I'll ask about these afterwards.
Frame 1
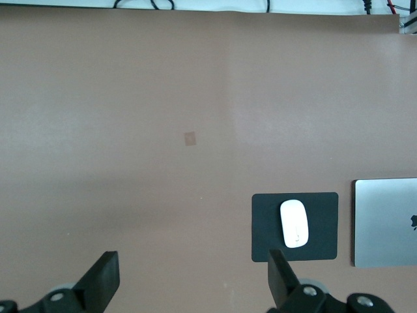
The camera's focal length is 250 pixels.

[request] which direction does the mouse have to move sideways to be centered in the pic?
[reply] Left.
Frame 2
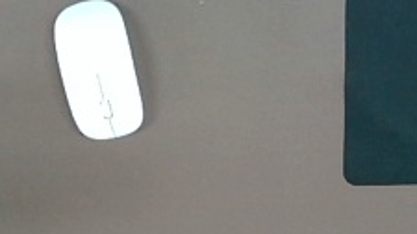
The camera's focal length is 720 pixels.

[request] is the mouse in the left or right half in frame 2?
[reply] Left.
